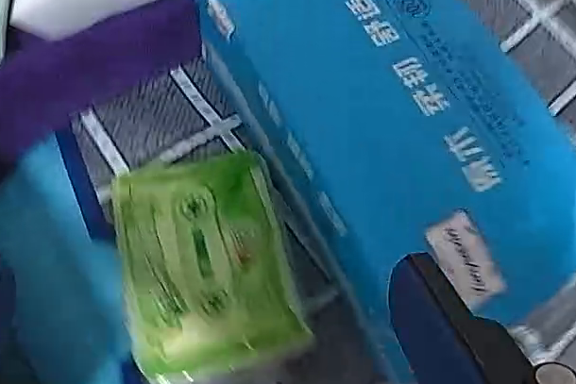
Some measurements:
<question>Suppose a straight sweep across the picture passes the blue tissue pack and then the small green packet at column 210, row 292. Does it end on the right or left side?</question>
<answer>left</answer>
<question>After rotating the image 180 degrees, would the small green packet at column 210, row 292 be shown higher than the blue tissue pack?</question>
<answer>yes</answer>
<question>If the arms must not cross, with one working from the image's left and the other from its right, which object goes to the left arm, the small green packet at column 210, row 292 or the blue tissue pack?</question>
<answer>the small green packet</answer>
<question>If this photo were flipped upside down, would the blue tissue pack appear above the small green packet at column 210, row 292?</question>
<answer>no</answer>
